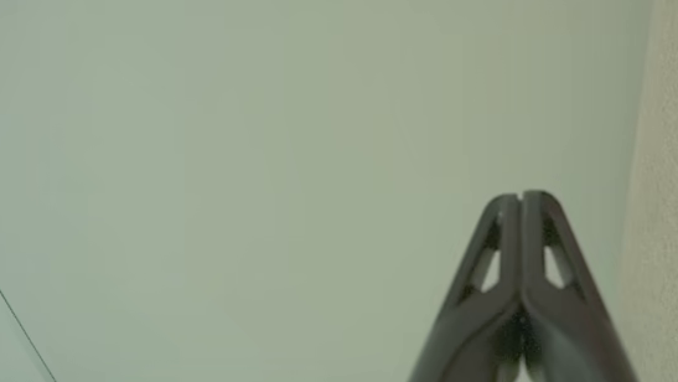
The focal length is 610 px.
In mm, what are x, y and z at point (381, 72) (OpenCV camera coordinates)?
(55, -153, 799)

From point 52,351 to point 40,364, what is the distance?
4.0 cm

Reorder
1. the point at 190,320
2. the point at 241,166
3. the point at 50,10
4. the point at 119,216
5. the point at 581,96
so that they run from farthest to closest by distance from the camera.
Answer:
1. the point at 190,320
2. the point at 119,216
3. the point at 241,166
4. the point at 50,10
5. the point at 581,96

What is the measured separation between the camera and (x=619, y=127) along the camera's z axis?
2.526 feet

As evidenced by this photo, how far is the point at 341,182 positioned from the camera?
35.70 inches

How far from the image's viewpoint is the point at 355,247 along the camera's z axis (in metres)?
0.970

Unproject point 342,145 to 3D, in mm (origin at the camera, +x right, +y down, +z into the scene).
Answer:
(8, -62, 872)

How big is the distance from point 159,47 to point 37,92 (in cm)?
18.4

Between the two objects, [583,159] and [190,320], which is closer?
[583,159]

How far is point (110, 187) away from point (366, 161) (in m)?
0.369

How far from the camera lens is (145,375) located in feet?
3.978

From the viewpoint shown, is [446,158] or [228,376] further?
[228,376]

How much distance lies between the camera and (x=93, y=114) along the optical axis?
0.913 metres

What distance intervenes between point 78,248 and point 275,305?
30.4 cm

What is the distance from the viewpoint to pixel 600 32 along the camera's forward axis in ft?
2.318

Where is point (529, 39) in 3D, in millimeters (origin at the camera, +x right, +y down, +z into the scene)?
(235, -190, 731)

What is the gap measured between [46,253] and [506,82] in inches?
29.63

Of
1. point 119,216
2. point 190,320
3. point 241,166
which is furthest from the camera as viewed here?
point 190,320

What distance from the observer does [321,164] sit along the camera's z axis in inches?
35.24

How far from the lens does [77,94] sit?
0.899 metres

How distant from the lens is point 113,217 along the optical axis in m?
1.012

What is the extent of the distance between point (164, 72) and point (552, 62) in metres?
0.497
